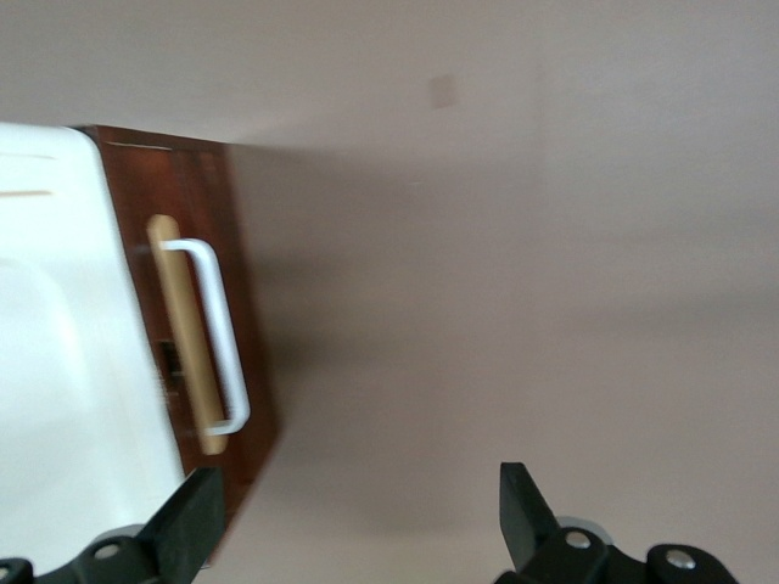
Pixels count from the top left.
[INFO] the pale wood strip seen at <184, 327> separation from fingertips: 27 cm
